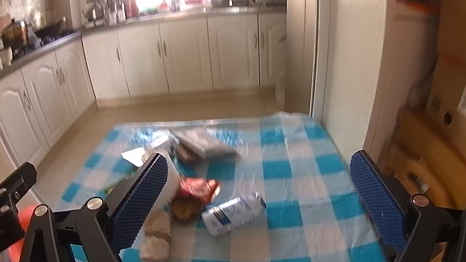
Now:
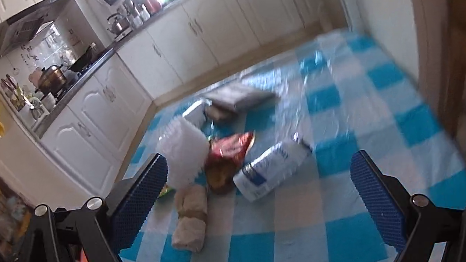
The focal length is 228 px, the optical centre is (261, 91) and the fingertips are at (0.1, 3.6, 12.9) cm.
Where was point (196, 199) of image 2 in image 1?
[163, 223]
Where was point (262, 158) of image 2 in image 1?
[229, 205]
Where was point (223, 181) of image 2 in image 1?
[188, 214]
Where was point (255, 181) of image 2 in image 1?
[222, 221]
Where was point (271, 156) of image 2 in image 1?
[237, 205]
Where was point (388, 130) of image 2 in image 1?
[324, 205]
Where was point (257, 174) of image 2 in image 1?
[224, 216]
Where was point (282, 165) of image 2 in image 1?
[244, 213]
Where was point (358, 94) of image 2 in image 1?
[306, 173]
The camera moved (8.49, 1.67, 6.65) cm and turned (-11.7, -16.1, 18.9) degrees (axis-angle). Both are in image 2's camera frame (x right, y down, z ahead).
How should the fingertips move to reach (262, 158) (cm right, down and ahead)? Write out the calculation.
Same point in image 1: (229, 205)
Lens distortion: noticeable, but triangulation still works here
Corrected for the turn = (229, 205) rotated by (11.7, 16.1, -18.9) degrees = (322, 147)
Disparity in x = 322 − 262 = 60 px
Pixels from centre = 322 − 261 = 61 px
Depth = (focal length × move right − pixels from centre × move ahead) / disparity = (228 × 8.49 − 61 × 6.65) / 60 = (1935.72 − 405.65) / 60 = 1530.07 / 60 = 25.5 cm
Right of the camera ≈ 0.2 cm
Down from the camera ≈ 7.8 cm
Offset = (right, down, depth) − fingertips = (0.2, 7.8, 25.5) − (0.1, 3.6, 12.9) = (0.1, 4.2, 12.6) cm
Between the fingers? no
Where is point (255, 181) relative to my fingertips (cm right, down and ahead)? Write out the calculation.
Same point in image 1: (222, 221)
Lens distortion: noticeable, but triangulation still works here
Corrected for the turn = (222, 221) rotated by (11.7, 16.1, -18.9) degrees = (320, 162)
Disparity in x = 320 − 255 = 65 px
Pixels from centre = 320 − 261 = 59 px
Depth = (focal length × move right − pixels from centre × move ahead) / disparity = (228 × 8.49 − 59 × 6.65) / 65 = (1935.72 − 392.35) / 65 = 1543.37 / 65 = 23.7 cm
Right of the camera ≈ -0.6 cm
Down from the camera ≈ 10.0 cm
Offset = (right, down, depth) − fingertips = (-0.6, 10.0, 23.7) − (0.1, 3.6, 12.9) = (-0.7, 6.4, 10.8) cm
Between the fingers? no
